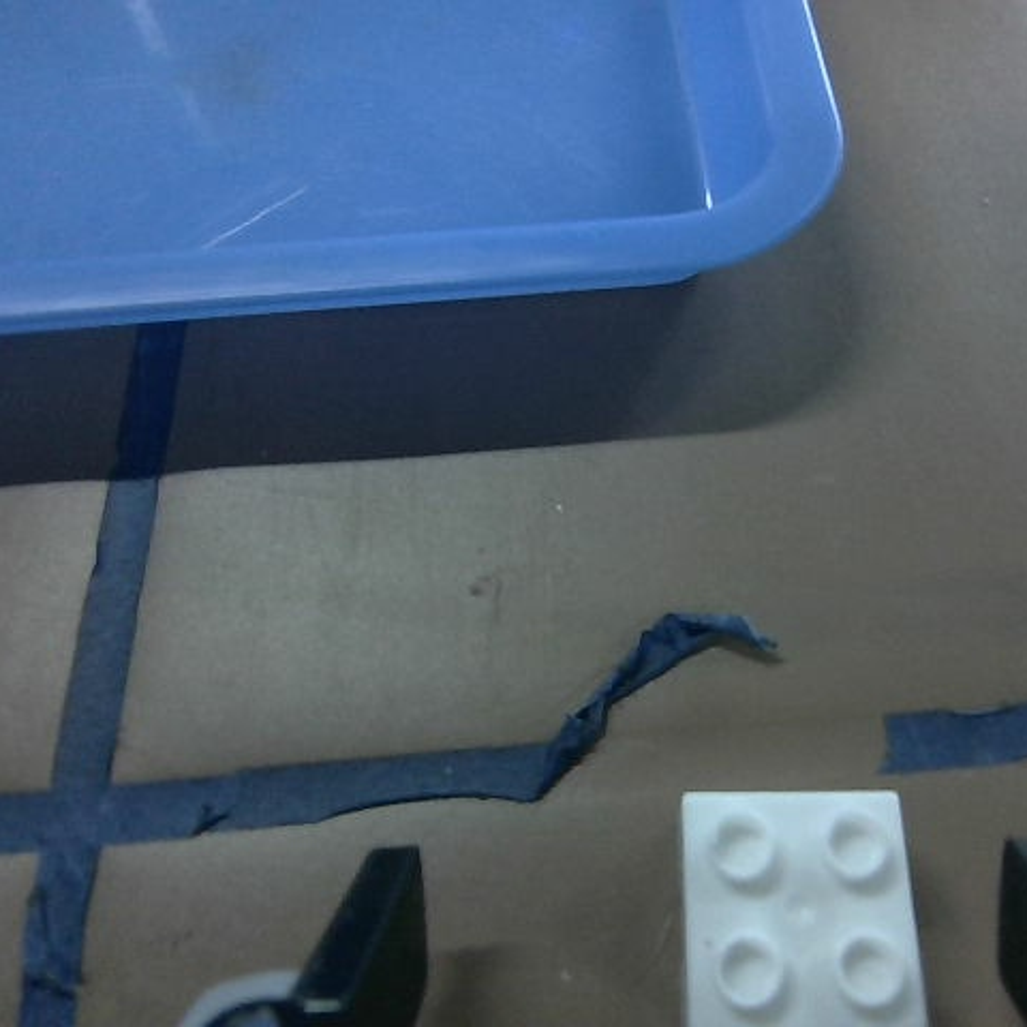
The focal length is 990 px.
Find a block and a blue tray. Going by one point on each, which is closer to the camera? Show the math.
Block: at (803, 936), depth ≈ 13.4 cm
Blue tray: at (189, 159), depth ≈ 23.6 cm
Compare the depths: 13.4 < 23.6
Answer: block
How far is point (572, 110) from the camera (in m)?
0.243
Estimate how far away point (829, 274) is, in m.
0.218
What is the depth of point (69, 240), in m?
0.223
